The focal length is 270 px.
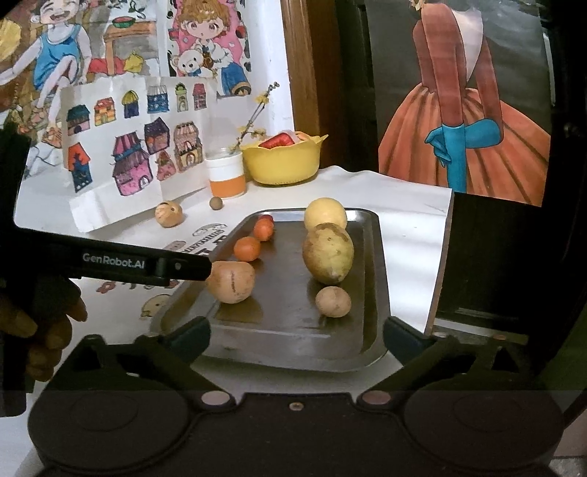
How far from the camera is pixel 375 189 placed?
0.548m

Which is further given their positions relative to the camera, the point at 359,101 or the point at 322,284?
the point at 359,101

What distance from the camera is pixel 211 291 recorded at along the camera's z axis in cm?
24.3

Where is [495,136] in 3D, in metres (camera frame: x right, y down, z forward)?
(0.607, -0.355, 0.617)

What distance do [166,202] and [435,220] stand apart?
453 millimetres

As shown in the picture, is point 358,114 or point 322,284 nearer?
point 322,284

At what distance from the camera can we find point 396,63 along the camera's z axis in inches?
26.00

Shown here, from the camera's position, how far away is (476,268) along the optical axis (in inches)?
33.30

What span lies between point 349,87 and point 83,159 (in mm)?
790

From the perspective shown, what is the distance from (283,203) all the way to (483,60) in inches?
29.56

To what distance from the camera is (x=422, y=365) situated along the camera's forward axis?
2.71 inches

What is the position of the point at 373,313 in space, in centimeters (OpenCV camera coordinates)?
(6.3, 5.0, 21.6)

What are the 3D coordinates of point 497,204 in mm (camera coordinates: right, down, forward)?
(657, -160, 709)

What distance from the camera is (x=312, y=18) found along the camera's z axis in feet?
1.798

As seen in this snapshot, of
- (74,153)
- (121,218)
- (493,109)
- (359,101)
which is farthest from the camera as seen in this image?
(359,101)

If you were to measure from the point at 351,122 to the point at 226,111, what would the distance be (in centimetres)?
44.2

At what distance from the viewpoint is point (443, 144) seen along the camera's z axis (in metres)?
0.720

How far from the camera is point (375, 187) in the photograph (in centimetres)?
55.4

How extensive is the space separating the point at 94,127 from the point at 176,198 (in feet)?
0.751

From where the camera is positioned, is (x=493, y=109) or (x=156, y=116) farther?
(x=493, y=109)

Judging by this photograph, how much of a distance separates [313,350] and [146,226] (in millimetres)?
425

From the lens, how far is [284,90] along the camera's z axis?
2.234 feet

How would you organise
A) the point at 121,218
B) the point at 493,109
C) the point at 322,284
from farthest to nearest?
the point at 493,109 → the point at 121,218 → the point at 322,284
